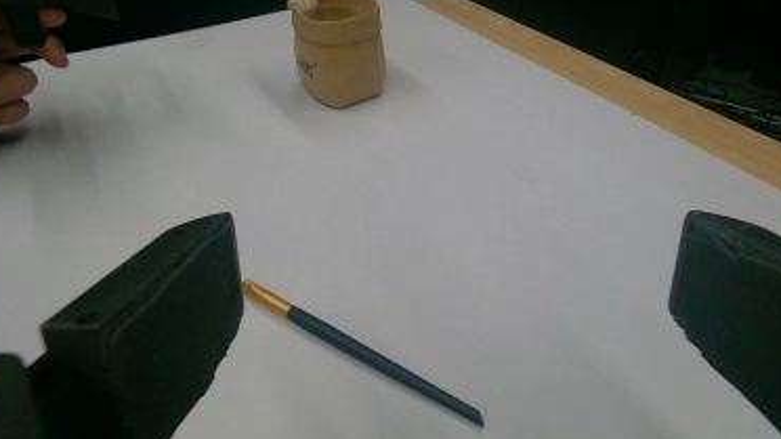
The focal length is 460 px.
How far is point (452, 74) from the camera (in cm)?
44.5
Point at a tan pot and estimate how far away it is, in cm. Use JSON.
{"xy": [336, 40], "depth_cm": 35.5}
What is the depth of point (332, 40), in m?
0.35
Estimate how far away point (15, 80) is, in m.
0.33
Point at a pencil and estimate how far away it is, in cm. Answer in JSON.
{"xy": [297, 316], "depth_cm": 23.2}
